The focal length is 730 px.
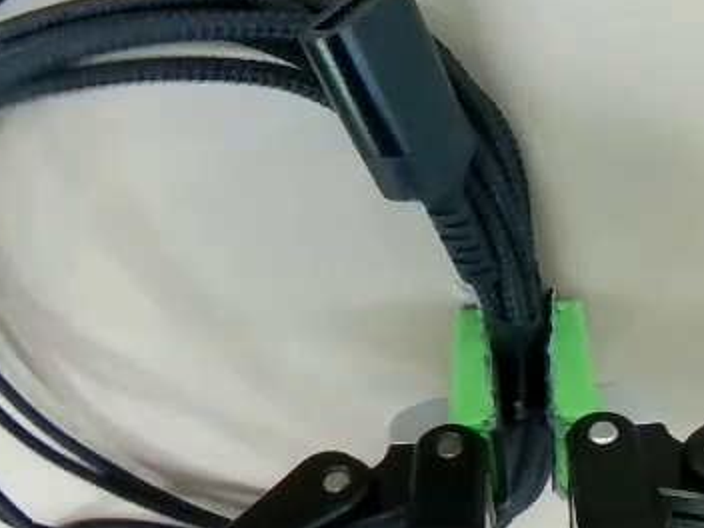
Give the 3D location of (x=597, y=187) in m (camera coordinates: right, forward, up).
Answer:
(0.047, 0.134, 0.014)

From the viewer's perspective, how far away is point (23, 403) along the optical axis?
0.194 metres

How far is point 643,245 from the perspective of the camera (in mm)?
139

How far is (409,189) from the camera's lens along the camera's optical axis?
112mm

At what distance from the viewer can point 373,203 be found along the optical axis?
143mm

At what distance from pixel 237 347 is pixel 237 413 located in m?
0.022

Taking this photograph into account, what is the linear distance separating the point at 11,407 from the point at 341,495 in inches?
5.49

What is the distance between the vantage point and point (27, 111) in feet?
0.475

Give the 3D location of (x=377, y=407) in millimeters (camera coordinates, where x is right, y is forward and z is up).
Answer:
(6, 173, -35)

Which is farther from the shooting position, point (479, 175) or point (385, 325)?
point (385, 325)

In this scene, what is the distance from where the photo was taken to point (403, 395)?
6.69 inches

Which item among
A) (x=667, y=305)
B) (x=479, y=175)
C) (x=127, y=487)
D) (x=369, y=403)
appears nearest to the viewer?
(x=479, y=175)

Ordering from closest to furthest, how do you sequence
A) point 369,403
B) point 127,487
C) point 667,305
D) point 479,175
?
1. point 479,175
2. point 667,305
3. point 369,403
4. point 127,487

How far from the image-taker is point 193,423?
188mm

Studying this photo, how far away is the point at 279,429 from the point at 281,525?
0.276 ft

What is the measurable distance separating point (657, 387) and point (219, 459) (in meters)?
0.116

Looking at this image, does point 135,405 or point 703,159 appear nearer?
point 703,159

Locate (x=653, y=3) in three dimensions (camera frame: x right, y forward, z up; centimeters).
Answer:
(5.2, 11.3, 4.5)

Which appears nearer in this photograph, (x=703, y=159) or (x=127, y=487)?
(x=703, y=159)

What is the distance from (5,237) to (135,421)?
6.1 centimetres

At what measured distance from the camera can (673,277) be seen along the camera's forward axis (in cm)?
14.2

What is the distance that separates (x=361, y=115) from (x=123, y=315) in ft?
0.312

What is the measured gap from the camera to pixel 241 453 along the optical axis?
19.1 centimetres
